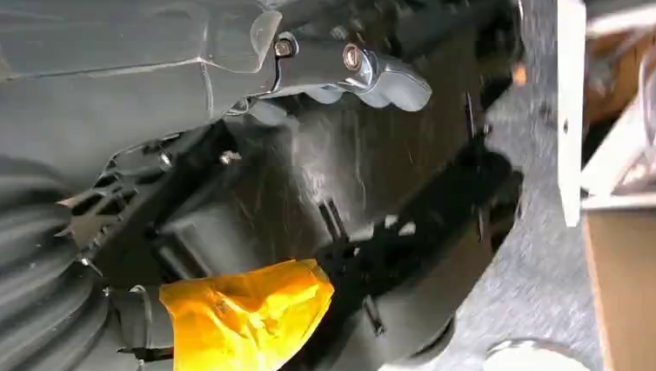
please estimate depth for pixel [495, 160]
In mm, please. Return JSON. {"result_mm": 405}
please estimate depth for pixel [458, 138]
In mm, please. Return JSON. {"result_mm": 288}
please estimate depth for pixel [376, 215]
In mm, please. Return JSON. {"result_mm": 258}
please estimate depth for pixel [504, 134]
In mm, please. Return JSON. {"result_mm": 713}
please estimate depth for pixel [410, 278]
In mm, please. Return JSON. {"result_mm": 316}
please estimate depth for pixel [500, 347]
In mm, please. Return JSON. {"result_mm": 1073}
